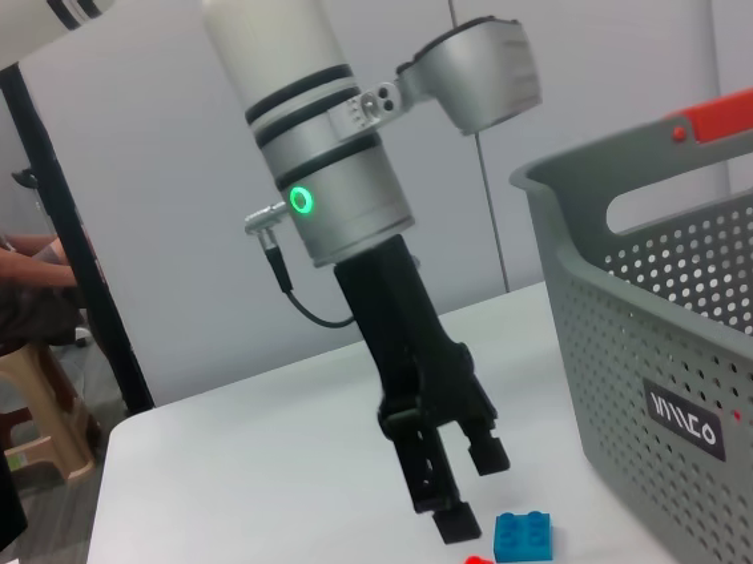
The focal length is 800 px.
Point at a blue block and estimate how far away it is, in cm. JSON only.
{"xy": [523, 535], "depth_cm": 46.1}
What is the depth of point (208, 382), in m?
0.85
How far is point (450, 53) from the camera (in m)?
0.36
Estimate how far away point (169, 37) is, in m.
0.72
